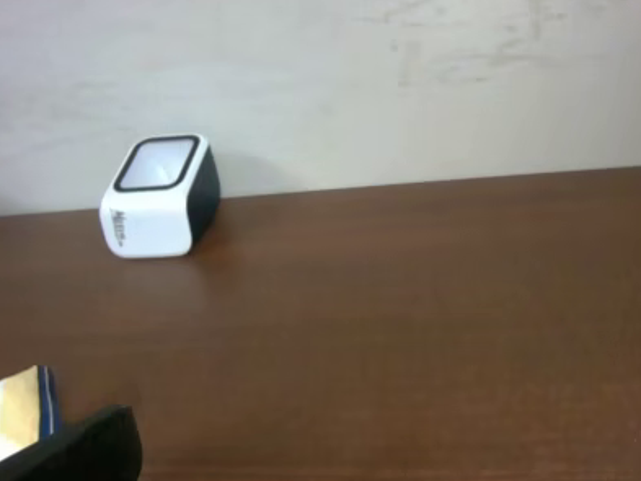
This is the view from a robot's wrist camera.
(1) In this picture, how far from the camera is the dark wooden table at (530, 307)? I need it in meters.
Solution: Its depth is about 0.383 meters.
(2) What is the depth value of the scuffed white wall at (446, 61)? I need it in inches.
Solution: I'd estimate 21.5 inches.
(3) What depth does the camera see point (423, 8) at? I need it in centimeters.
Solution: Close to 52.5 centimeters.
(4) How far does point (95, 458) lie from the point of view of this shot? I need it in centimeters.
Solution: The camera is 8.7 centimeters from point (95, 458).
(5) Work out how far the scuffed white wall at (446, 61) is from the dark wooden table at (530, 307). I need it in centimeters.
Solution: Approximately 29.3 centimeters.
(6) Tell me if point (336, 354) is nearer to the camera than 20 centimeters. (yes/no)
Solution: No
